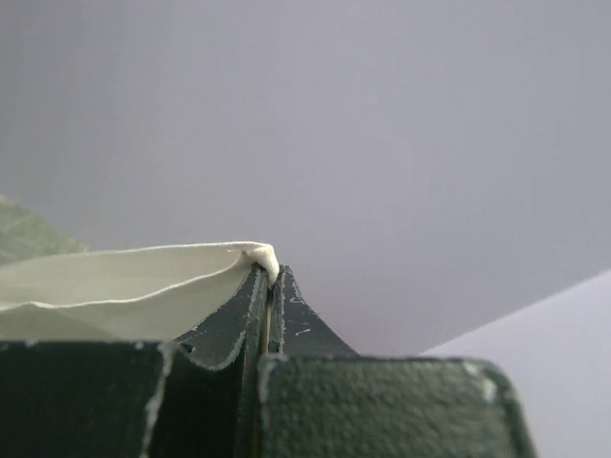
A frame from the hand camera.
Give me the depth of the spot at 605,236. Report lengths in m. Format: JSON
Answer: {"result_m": 0.868}
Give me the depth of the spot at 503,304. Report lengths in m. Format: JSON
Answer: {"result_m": 0.996}
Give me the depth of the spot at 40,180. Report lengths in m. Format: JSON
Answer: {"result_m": 0.681}
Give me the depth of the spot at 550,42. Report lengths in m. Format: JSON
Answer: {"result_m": 0.596}
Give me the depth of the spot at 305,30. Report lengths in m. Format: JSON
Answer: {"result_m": 0.559}
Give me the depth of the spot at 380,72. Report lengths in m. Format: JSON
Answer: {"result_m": 0.606}
